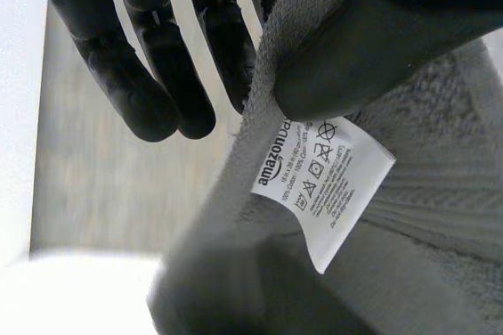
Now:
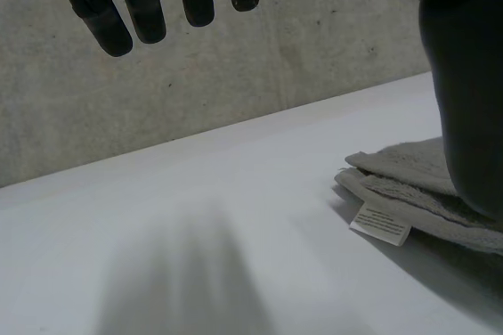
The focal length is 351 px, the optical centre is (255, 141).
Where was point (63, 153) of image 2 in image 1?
[125, 237]
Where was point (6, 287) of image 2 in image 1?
out of view
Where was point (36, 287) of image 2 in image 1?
out of view
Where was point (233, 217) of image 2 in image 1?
out of view
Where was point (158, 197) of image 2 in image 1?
out of view
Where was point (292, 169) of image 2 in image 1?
out of view
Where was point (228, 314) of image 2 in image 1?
out of view
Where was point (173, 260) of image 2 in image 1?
out of view
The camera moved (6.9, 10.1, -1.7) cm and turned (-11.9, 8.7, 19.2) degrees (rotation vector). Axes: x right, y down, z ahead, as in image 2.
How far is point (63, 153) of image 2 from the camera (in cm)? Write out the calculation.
Match in image 1: (125, 237)
Lens distortion: small
Corrected for the turn = (125, 237) rotated by (11.9, -8.7, -19.2) degrees = (98, 213)
Shift in y = 213 - 153 = 60 px
Pixels from centre = 213 - 141 = 72 px
Depth = (focal length * move down - pixels from centre * move ahead) / shift = (351 * 10.1 - 72 * (-1.7)) / 60 = (3545.1 - (-122.4)) / 60 = 3667.5 / 60 = 61.1 cm
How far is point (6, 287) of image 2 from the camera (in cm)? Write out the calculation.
Match in image 1: out of view, so can't triangulate
Depth by eye: about 28.3 cm
